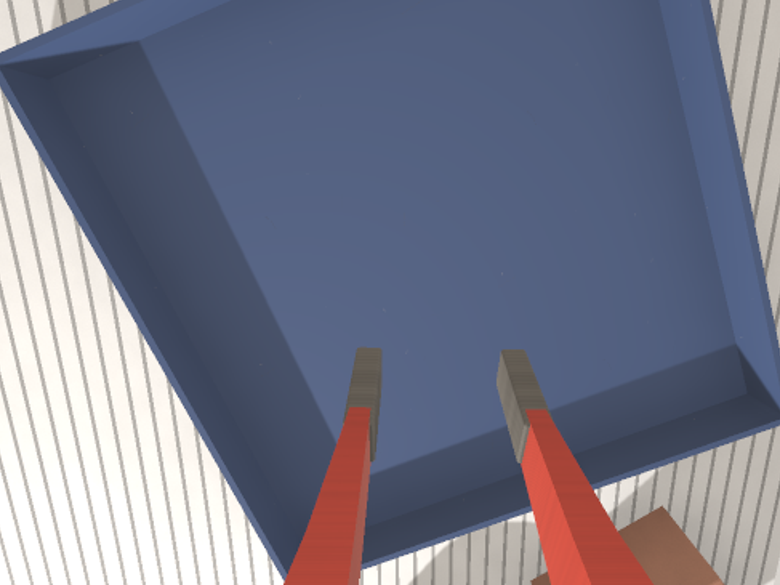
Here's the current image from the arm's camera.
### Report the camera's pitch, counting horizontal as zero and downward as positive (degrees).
About 74°

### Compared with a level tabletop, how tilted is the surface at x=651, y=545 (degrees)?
About 90°

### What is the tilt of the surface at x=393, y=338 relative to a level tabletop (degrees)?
About 0°

